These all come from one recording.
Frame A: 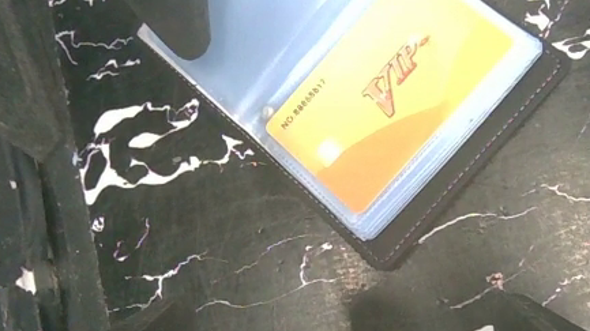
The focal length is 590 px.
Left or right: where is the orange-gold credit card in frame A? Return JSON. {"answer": "right"}
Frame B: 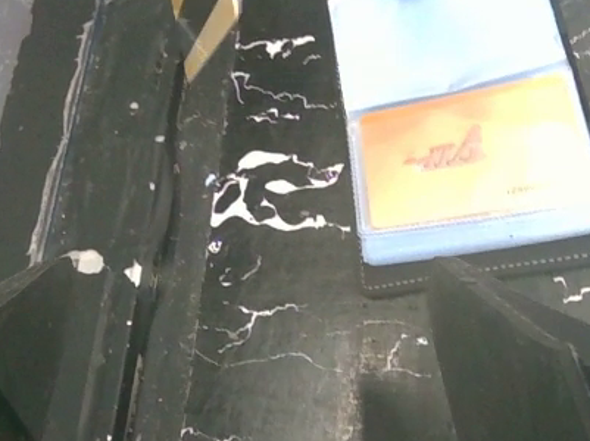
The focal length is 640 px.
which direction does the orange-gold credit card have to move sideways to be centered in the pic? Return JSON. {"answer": "left"}
